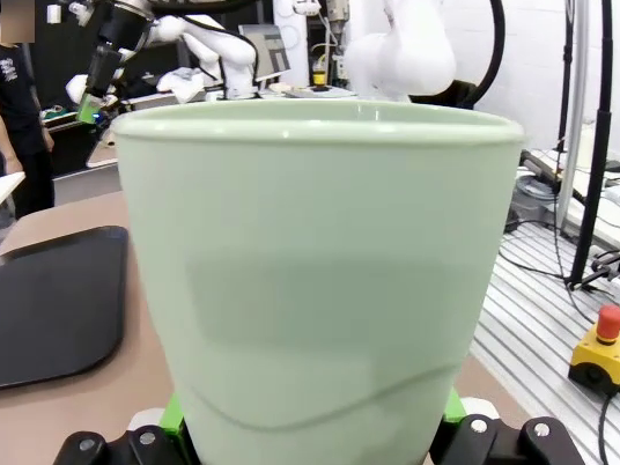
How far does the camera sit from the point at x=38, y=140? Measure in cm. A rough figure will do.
approx. 185 cm
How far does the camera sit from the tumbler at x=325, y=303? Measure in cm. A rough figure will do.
approx. 6 cm
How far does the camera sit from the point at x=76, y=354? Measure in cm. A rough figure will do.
approx. 36 cm
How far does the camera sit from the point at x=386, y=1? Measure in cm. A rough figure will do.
approx. 66 cm
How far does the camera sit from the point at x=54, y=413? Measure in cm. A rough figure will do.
approx. 30 cm
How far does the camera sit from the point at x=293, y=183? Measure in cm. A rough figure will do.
approx. 5 cm
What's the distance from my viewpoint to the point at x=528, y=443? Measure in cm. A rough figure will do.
approx. 9 cm
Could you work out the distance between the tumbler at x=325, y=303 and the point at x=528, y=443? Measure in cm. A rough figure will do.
approx. 7 cm
